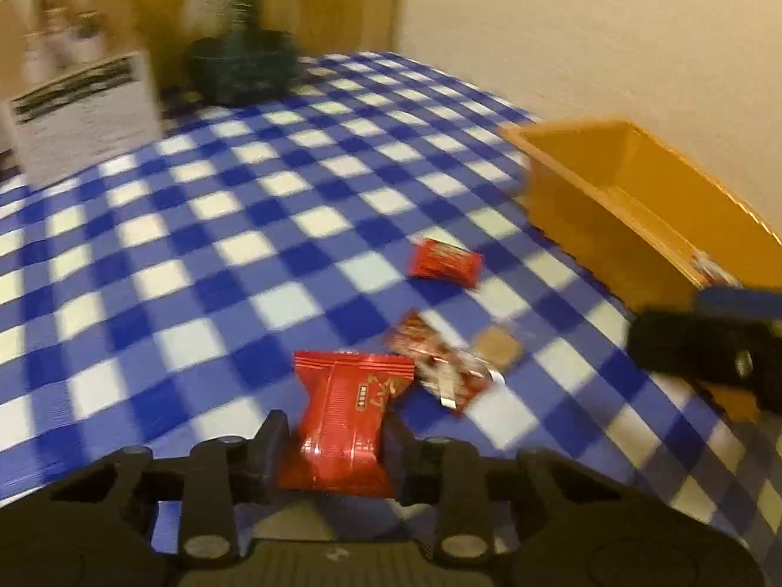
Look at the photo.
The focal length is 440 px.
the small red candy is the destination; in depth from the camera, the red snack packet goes farther
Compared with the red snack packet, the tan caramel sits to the right in the photo.
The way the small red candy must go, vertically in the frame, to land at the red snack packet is down.
